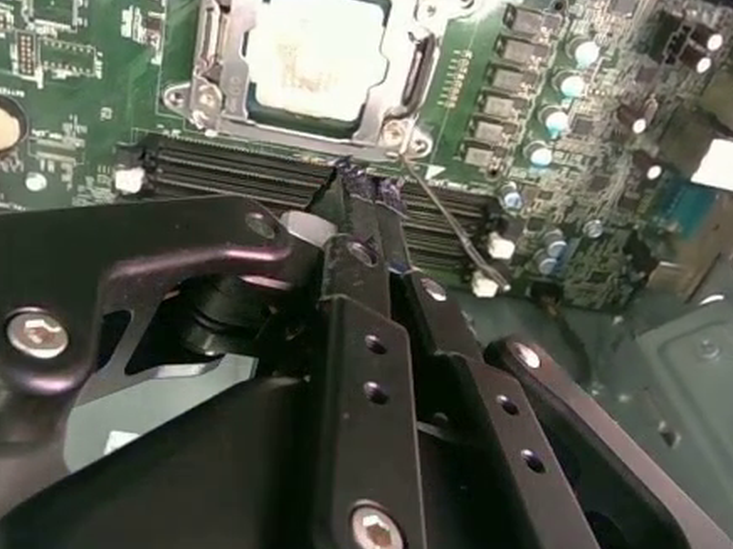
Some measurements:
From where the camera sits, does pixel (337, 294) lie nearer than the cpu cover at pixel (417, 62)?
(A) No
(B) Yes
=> B
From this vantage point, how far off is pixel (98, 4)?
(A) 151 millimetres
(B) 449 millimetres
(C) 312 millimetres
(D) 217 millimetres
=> D
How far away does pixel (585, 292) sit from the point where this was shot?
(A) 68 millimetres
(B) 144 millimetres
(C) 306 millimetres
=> C
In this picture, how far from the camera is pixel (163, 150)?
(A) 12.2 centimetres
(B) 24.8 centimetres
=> B
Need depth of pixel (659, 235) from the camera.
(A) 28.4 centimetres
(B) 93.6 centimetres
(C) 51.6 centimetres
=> A
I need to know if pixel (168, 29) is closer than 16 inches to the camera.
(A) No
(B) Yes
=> B
